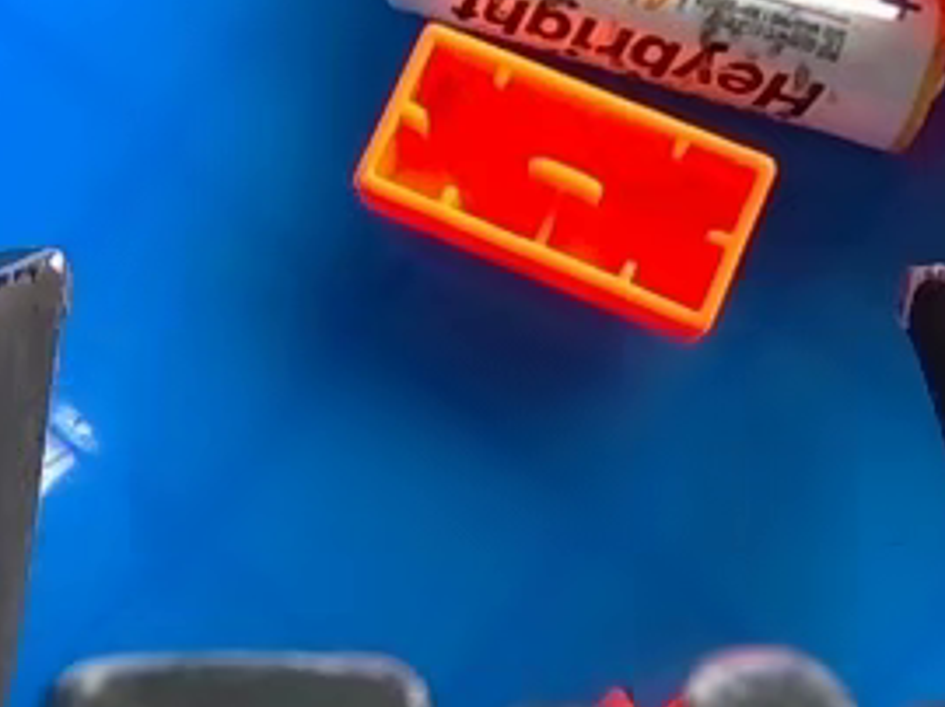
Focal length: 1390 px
If I'm facing the camera, should I look to my right or left of the small orange block seen at <505, 159> to find the battery seen at <803, 43>? left
Which direction, left or right as seen by the camera, moves the small orange block seen at <505, 159> horizontally farther from the battery seen at <803, 43>? left
